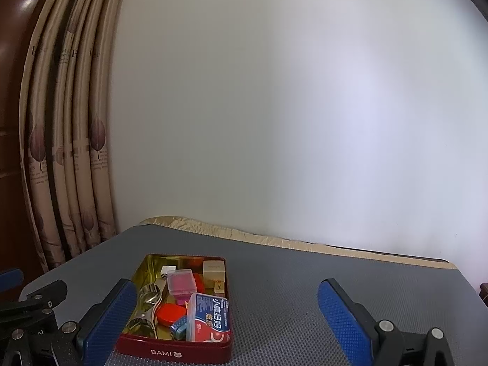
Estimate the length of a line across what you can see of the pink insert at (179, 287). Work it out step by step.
Actual span ≈ 5.2 cm
Endpoints: (168, 290), (196, 283)
Span in the image = √((196 - 168)² + (290 - 283)²) = 29 px
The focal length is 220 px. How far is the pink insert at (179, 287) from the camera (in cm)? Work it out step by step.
Distance = focal length × actual span / span in the image = 220 × 5.2 / 29 = 39.4 cm
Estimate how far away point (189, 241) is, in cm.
59.1
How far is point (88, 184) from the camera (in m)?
0.785
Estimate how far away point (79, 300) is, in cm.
32.1
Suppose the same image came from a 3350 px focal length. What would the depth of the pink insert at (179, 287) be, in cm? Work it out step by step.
Distance = focal length × actual span / span in the image = 3350 × 5.2 / 29 = 600.7 cm
